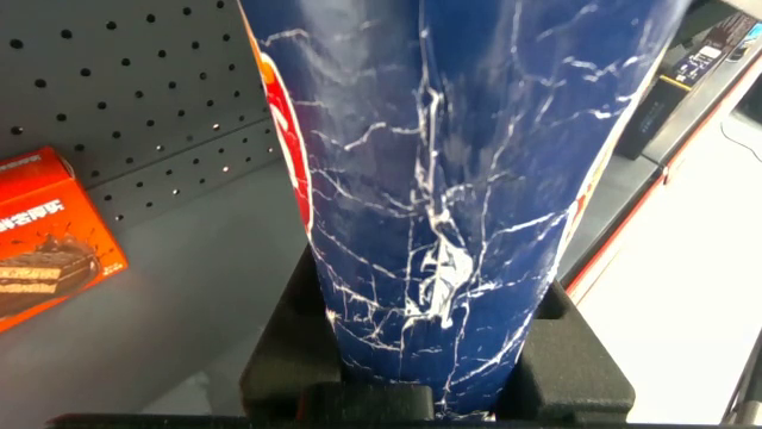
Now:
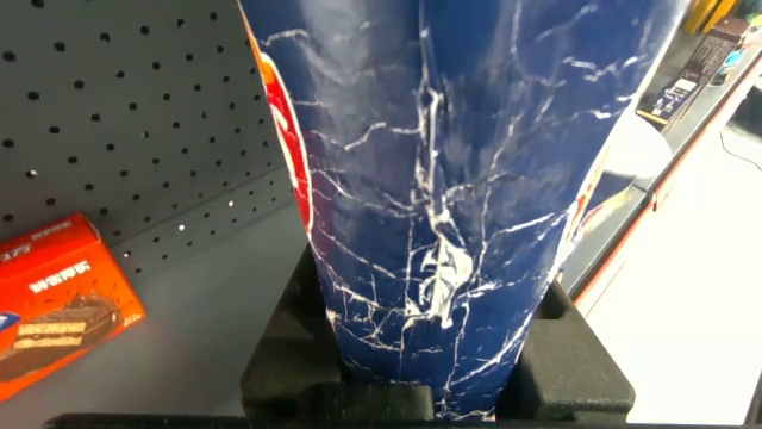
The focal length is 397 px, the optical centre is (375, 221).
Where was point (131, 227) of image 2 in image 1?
[111, 168]
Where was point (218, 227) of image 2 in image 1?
[208, 175]
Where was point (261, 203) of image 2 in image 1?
[256, 152]
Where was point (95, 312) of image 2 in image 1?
[71, 258]
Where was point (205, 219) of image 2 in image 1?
[194, 166]
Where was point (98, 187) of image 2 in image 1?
[72, 119]
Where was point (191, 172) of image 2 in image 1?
[178, 111]
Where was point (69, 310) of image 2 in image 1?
[41, 254]
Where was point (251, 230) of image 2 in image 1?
[244, 182]
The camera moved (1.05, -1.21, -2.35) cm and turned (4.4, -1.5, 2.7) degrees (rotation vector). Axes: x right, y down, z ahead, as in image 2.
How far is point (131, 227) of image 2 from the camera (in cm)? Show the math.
Same point in image 1: (111, 168)
Lens distortion: small
Without the rotation = (111, 168) rotated by (-4.4, 1.5, -2.7) degrees = (126, 211)
Shift in y = 211 - 227 = -16 px
Pixels from centre = 211 - 221 = -10 px
Depth = (focal length * move down - pixels from centre * move ahead) / shift = (397 * (-1.21) - (-10) * (-2.35)) / (-16) = (-480.37 - 23.5) / (-16) = -503.87 / (-16) = 31.5 cm
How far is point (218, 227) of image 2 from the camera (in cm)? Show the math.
Same point in image 1: (208, 175)
Lens distortion: small
Without the rotation = (208, 175) rotated by (-4.4, 1.5, -2.7) degrees = (220, 214)
Shift in y = 214 - 227 = -13 px
Pixels from centre = 214 - 221 = -7 px
Depth = (focal length * move down - pixels from centre * move ahead) / shift = (397 * (-1.21) - (-7) * (-2.35)) / (-13) = (-480.37 - 16.45) / (-13) = -496.82 / (-13) = 38.2 cm
